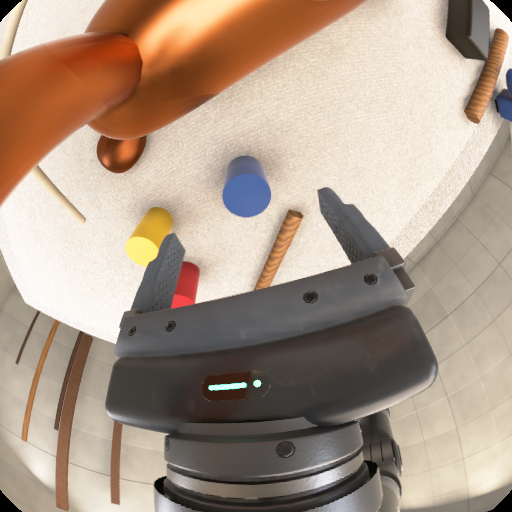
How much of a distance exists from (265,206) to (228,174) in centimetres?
4.7

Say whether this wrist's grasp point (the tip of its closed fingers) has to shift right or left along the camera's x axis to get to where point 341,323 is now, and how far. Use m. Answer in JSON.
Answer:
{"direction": "right", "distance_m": 0.032}

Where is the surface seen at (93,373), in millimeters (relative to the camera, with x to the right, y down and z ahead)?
(-1242, 898, 1076)

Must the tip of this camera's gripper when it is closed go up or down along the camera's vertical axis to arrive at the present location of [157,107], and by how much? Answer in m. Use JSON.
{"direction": "up", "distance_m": 0.055}

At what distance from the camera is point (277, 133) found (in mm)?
202

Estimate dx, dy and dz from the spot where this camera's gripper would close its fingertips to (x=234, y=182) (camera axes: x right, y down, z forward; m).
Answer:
(-0.011, -0.037, 0.019)

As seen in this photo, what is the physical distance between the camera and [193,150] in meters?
0.207

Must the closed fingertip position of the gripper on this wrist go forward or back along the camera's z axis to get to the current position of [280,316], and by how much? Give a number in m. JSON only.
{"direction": "back", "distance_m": 0.091}

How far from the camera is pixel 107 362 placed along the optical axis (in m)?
1.207

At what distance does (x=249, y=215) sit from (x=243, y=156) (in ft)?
0.245

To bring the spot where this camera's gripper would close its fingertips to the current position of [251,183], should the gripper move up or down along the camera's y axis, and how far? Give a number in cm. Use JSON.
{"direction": "up", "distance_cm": 3.7}

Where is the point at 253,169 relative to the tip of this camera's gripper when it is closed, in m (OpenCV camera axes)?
(0.005, -0.053, 0.027)

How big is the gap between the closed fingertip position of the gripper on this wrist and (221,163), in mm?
110

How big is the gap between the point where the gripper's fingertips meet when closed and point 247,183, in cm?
4.2

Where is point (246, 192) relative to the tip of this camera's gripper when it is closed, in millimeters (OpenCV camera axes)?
(-1, -30, 26)

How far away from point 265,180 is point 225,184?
35 mm

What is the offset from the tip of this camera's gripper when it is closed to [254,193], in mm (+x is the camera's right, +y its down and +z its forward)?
(6, -29, 27)

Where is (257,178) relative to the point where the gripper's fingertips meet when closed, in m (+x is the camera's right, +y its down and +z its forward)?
(0.009, -0.040, 0.018)

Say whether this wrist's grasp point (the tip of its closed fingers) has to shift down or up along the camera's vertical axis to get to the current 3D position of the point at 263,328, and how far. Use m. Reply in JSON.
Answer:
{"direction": "down", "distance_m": 0.047}

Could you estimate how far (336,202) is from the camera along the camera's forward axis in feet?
0.390
